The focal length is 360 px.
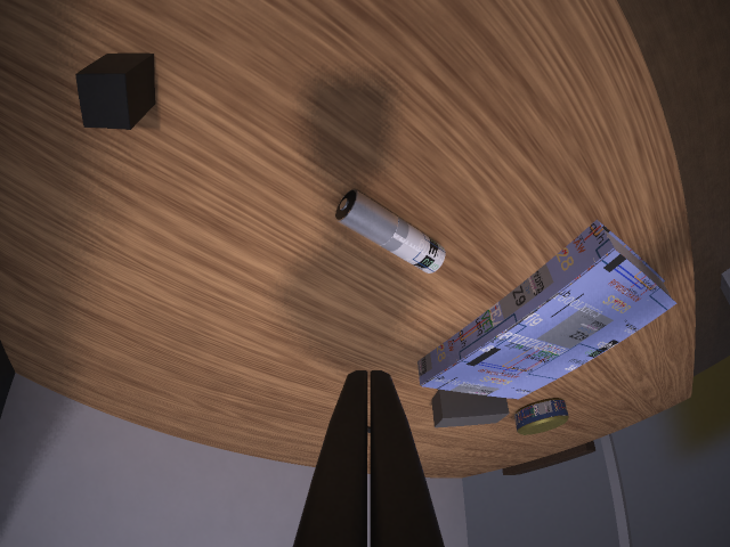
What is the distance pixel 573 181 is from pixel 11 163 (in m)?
0.34

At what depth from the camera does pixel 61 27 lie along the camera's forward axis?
0.09 m

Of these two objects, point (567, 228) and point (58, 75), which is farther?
point (567, 228)

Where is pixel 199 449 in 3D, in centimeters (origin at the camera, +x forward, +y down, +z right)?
(65.9, 38.3, -36.1)

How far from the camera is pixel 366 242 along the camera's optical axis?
0.21m

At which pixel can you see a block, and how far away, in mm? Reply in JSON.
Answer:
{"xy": [116, 90], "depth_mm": 103}

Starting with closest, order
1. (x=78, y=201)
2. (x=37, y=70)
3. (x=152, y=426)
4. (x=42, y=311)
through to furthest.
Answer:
1. (x=37, y=70)
2. (x=78, y=201)
3. (x=42, y=311)
4. (x=152, y=426)

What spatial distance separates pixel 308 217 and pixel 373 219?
40 mm

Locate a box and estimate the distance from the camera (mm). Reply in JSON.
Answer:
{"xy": [467, 409], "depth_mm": 375}

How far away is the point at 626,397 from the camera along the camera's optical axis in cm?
53.2

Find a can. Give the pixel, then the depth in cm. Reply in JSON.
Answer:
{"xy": [541, 416], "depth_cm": 44.7}

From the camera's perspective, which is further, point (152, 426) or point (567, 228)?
point (152, 426)

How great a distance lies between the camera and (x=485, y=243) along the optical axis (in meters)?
0.21

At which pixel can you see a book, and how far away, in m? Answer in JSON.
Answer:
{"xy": [552, 320], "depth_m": 0.236}

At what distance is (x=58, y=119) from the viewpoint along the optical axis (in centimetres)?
12.8

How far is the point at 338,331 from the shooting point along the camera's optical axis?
0.938ft

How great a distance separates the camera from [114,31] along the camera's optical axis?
102mm

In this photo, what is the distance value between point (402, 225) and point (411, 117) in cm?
5.7

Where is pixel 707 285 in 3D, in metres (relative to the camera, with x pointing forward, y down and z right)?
(1.407, 0.069, 1.988)

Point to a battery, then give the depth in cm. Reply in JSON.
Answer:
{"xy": [389, 231], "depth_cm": 18.0}

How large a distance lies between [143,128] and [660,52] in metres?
1.12

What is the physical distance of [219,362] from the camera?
1.099 feet
